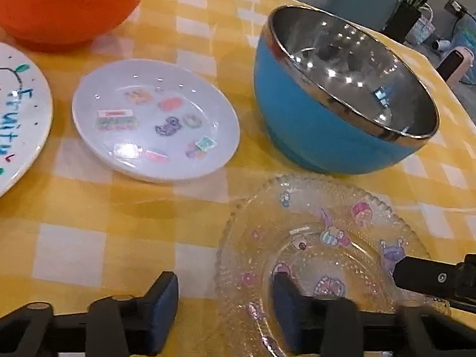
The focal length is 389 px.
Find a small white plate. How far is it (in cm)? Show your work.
Position in the image: (154, 117)
Edge pixels: (71, 107), (240, 135)
Size in pixels = sqrt((240 - 71)^2 + (135 - 107)^2) = 171 px
Physical size: about 9.3 cm
Distance = focal length * physical size / size in pixels = 389 * 9.3 / 171 = 21.2 cm
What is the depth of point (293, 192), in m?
0.221
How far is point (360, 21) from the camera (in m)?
1.384
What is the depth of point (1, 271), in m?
0.138
